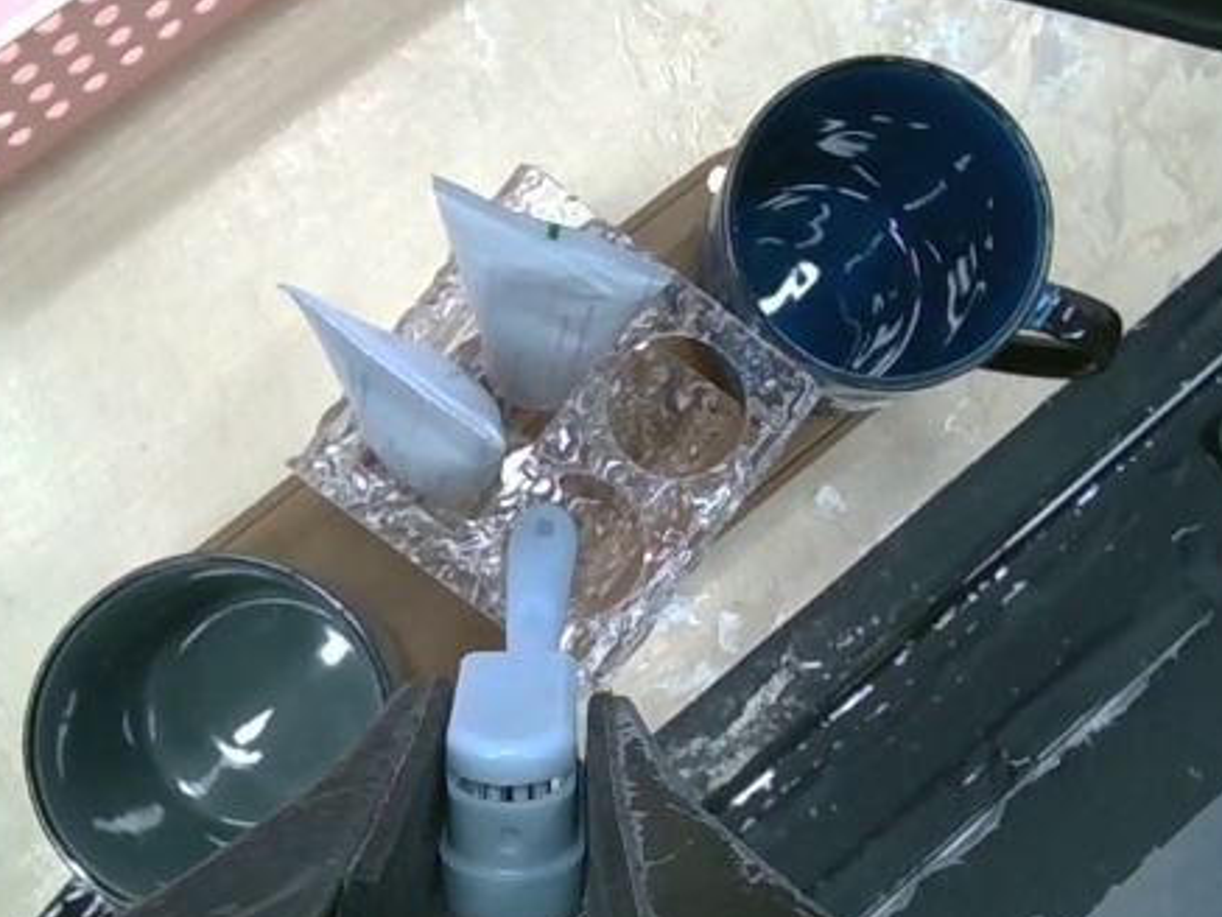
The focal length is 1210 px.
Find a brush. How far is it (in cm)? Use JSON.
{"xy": [515, 742], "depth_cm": 11.9}
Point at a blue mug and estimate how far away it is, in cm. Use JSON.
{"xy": [879, 213], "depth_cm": 38.5}
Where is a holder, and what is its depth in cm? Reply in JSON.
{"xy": [613, 440], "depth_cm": 31.1}
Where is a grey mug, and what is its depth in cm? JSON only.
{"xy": [211, 728], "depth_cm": 37.1}
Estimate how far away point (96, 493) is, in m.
0.404
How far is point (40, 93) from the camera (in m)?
0.369
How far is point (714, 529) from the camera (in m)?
0.316
